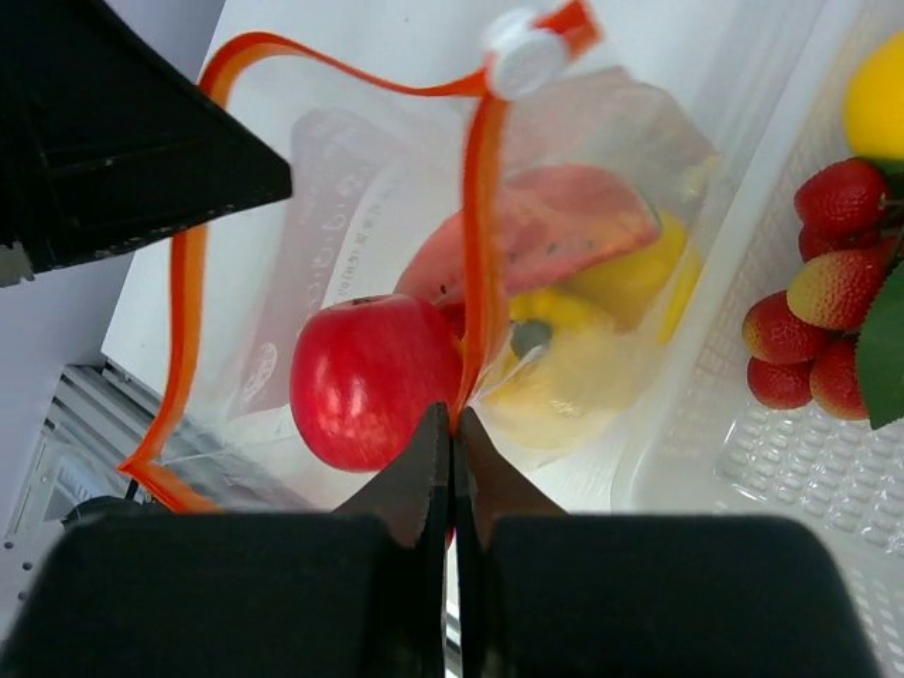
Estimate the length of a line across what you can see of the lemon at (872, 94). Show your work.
Physical size ≈ 5.0 cm
Edges: (872, 52), (872, 158)
Size in the image = 158 - 52 = 106 px
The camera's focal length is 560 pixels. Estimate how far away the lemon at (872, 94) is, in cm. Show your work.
Depth = focal length × physical size / size in the image = 560 × 5.0 / 106 = 26.4 cm
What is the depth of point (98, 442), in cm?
61.0
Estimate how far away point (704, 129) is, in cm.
36.9
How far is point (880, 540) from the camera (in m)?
0.30
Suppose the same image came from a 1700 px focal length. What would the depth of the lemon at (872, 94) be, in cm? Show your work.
Depth = focal length × physical size / size in the image = 1700 × 5.0 / 106 = 80.2 cm
